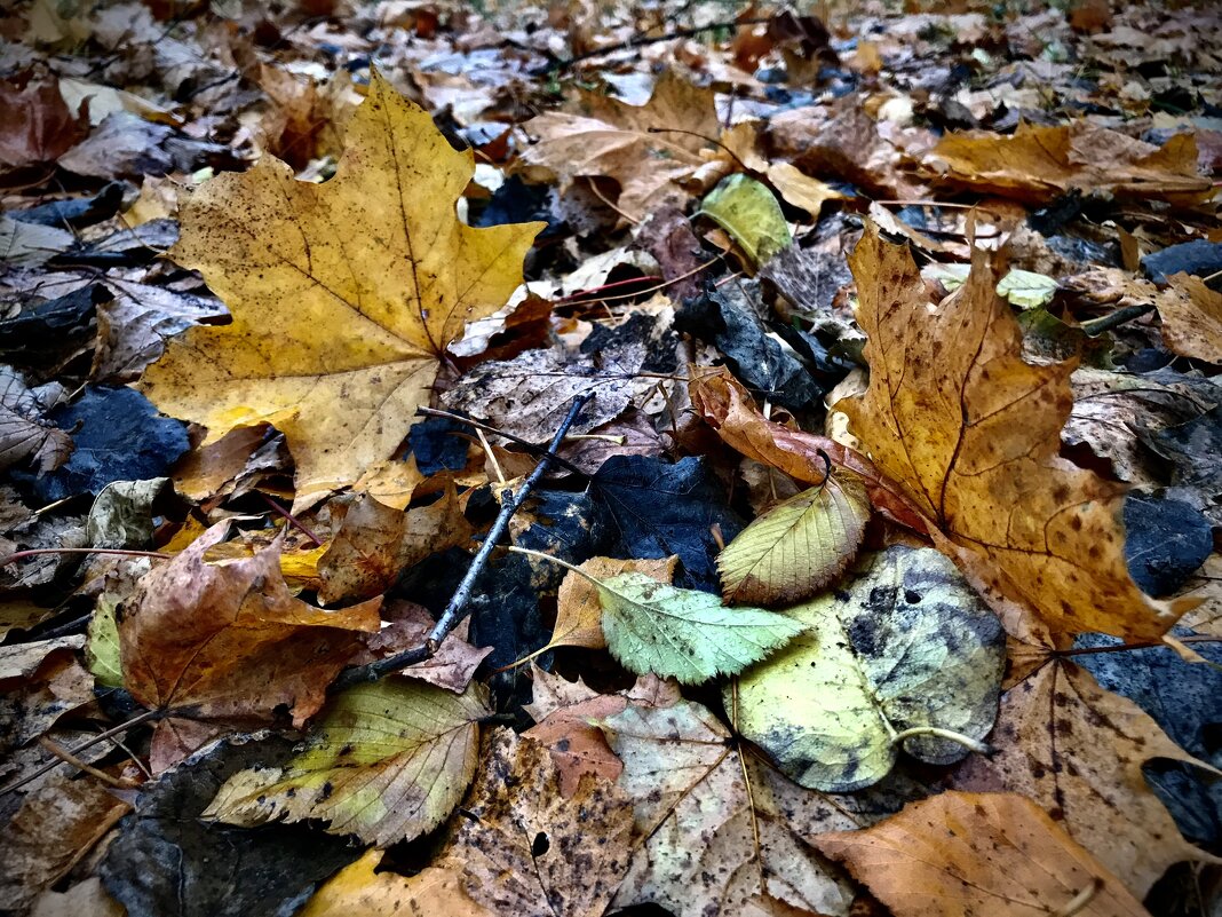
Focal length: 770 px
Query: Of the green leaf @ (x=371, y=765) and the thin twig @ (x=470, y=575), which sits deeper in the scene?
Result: The farther one is the thin twig.
